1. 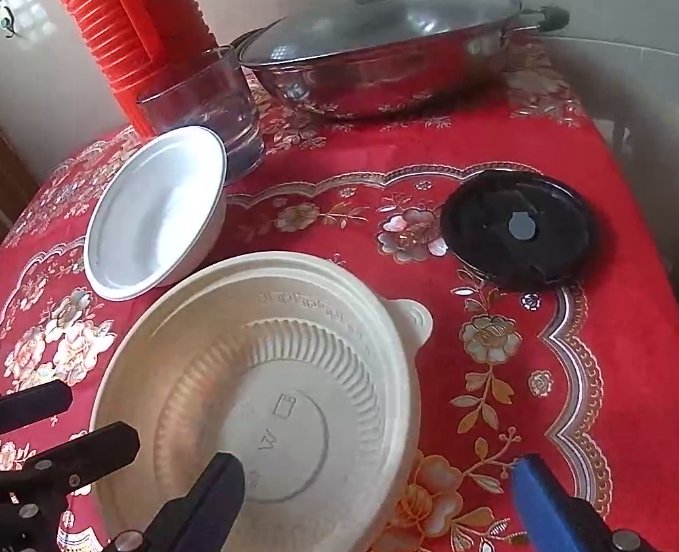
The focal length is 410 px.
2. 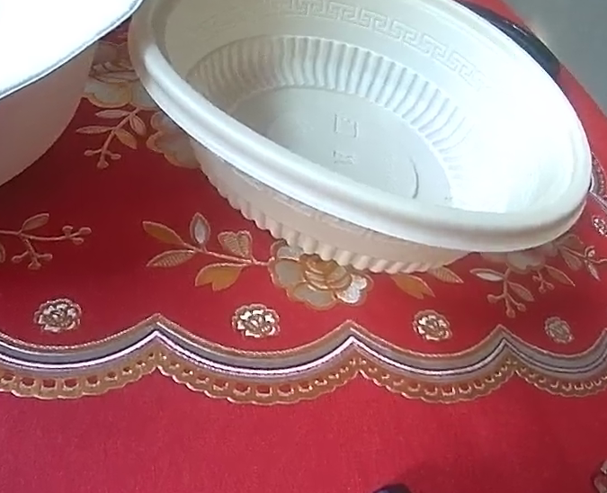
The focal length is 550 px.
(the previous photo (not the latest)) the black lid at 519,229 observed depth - 198mm
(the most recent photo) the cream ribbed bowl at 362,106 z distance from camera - 235mm
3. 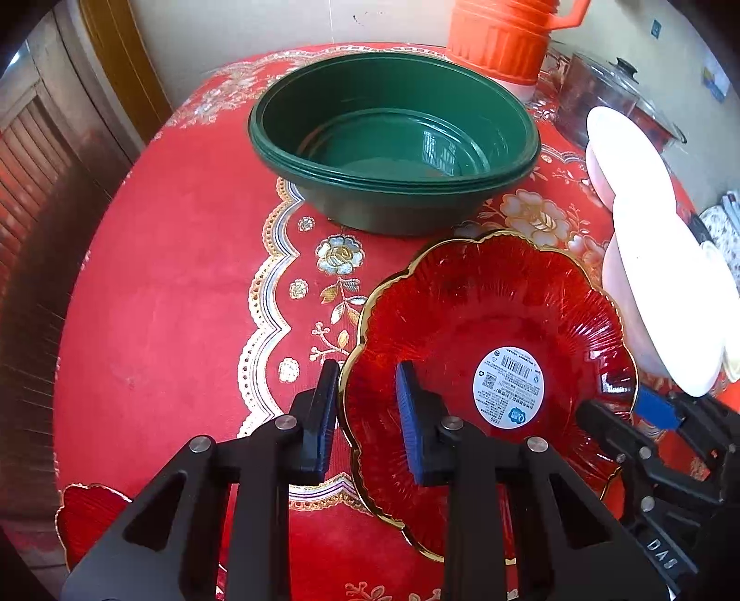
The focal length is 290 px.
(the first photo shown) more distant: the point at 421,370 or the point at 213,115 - the point at 213,115
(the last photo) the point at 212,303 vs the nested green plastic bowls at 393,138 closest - the point at 212,303
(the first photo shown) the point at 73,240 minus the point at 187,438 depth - 204mm
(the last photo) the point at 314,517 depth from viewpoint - 109mm
